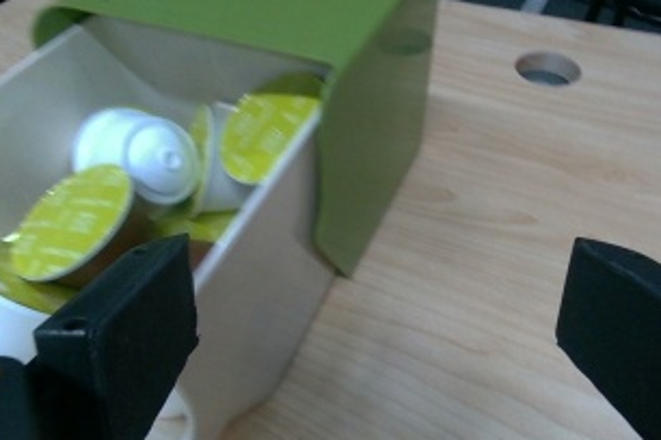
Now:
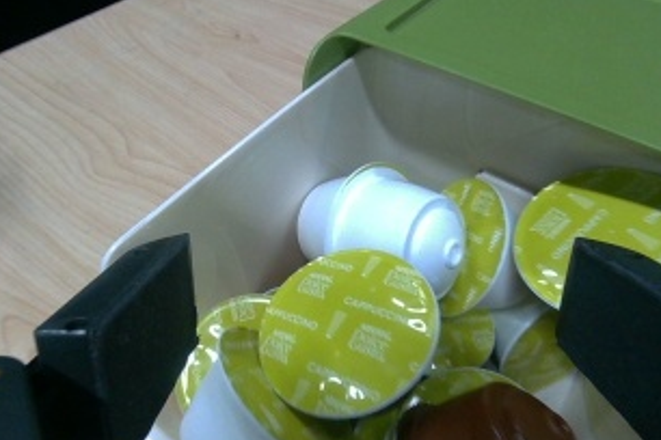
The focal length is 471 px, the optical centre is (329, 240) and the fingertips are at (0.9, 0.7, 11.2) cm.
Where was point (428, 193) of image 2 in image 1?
[153, 118]
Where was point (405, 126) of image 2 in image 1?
[159, 78]
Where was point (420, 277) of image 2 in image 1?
[124, 173]
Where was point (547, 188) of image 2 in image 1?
[243, 100]
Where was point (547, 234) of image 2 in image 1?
[239, 132]
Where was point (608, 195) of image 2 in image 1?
[277, 94]
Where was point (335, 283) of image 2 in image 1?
[70, 193]
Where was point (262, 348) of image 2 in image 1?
[14, 249]
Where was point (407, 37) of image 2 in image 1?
[118, 2]
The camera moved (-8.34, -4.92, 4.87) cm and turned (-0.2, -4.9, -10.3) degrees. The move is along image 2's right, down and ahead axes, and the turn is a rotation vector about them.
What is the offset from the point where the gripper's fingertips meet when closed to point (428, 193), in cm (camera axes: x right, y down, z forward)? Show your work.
In image 1: (153, 118)
Lens distortion: small
With the camera's turn undone = (153, 118) rotated by (0.2, 4.9, 10.3) degrees = (221, 94)
Disparity in x = 221 − 428 = -207 px
Pixels from centre = 221 − 329 = -108 px
Depth = (focal length × move right − pixels from centre × move ahead) / disparity = (471 × (-8.34) − (-108) × 4.87) / (-207) = (-3928.14 − (-525.96)) / (-207) = -3402.18 / (-207) = 16.4 cm
Right of the camera = (x − centre x) × depth / focal length = (428 − 329) × 16.4 / 471 = 3.4 cm
Down from the camera = (y − centre y) × depth / focal length = (193 − 240) × 16.4 / 471 = -1.6 cm
Offset = (right, down, depth) − fingertips = (3.4, -1.6, 16.4) − (0.9, 0.7, 11.2) = (2.5, -2.3, 5.2) cm
Between the fingers? no
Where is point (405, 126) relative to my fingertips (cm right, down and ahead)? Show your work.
In image 1: (159, 78)
Lens distortion: small
With the camera's turn undone = (159, 78) rotated by (0.2, 4.9, 10.3) degrees = (234, 56)
Disparity in x = 234 − 405 = -171 px
Pixels from centre = 234 − 329 = -95 px
Depth = (focal length × move right − pixels from centre × move ahead) / disparity = (471 × (-8.34) − (-95) × 4.87) / (-171) = (-3928.14 − (-462.65)) / (-171) = -3465.49 / (-171) = 20.3 cm
Right of the camera = (x − centre x) × depth / focal length = (405 − 329) × 20.3 / 471 = 3.3 cm
Down from the camera = (y − centre y) × depth / focal length = (126 − 240) × 20.3 / 471 = -4.9 cm
Offset = (right, down, depth) − fingertips = (3.3, -4.9, 20.3) − (0.9, 0.7, 11.2) = (2.4, -5.6, 9.1) cm
Between the fingers? no
